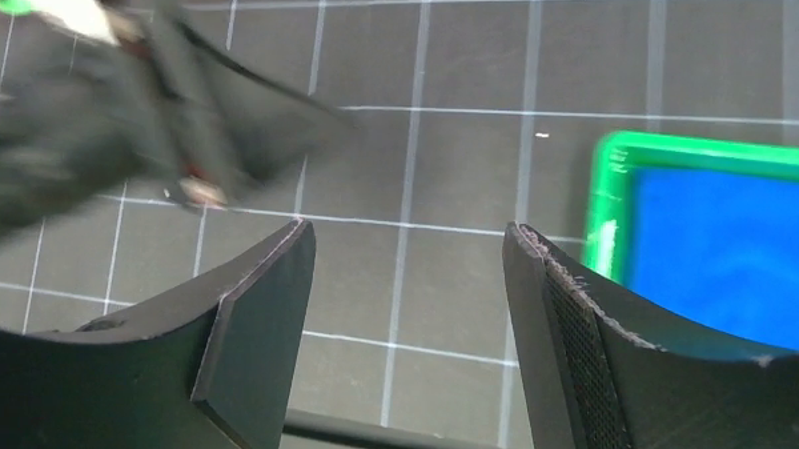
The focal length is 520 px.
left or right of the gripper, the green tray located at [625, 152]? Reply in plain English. Right, that's it.
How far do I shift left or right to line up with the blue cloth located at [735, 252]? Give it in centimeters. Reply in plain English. Roughly 24.8 centimetres right for the blue cloth located at [735, 252].
